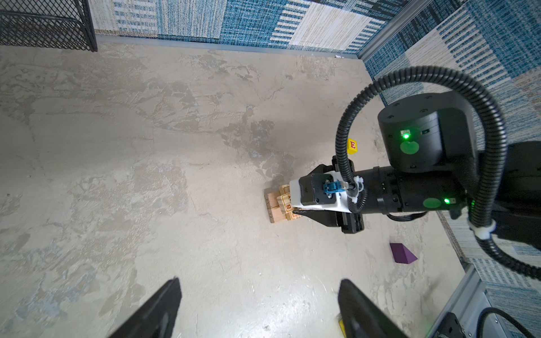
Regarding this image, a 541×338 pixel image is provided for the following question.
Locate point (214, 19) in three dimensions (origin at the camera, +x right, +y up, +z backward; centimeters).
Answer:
(-9.8, 28.7, -40.6)

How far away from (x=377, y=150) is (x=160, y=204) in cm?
57.1

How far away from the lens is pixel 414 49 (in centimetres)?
59.7

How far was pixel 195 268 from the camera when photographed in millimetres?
280

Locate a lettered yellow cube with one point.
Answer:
(352, 146)

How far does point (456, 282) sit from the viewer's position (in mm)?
519

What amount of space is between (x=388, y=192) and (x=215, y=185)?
0.254 meters

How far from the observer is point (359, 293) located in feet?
0.264

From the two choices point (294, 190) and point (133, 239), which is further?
point (133, 239)

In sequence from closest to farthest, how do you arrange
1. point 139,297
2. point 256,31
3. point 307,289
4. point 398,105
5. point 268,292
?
point 398,105, point 139,297, point 268,292, point 307,289, point 256,31

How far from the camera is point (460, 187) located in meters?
0.196

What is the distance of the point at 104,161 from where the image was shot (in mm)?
275

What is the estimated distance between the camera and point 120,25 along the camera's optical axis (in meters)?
0.347

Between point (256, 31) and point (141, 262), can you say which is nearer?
point (141, 262)

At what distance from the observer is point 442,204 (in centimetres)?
20.6

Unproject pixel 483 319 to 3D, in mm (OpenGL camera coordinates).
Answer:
(584, -381, -497)

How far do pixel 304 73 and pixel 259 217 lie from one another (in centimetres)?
39.2

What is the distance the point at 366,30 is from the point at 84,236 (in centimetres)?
83.9
